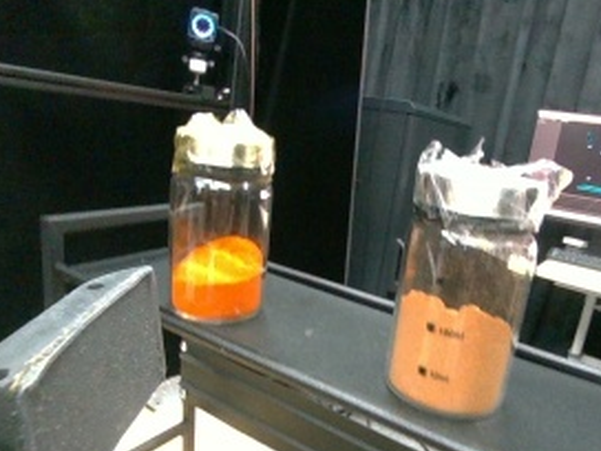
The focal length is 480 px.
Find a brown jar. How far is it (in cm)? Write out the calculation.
Location: (460, 295)
Opposite edges: (420, 408), (496, 165)
Apparent size = sqrt((496 - 420)^2 + (408 - 165)^2) = 255 px
Actual size: about 11.2 cm
Distance from the camera = focal length * actual size / apparent size = 480 * 11.2 / 255 = 21.1 cm
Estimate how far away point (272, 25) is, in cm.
138.3
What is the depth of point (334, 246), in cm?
163.0
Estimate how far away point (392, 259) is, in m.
1.815
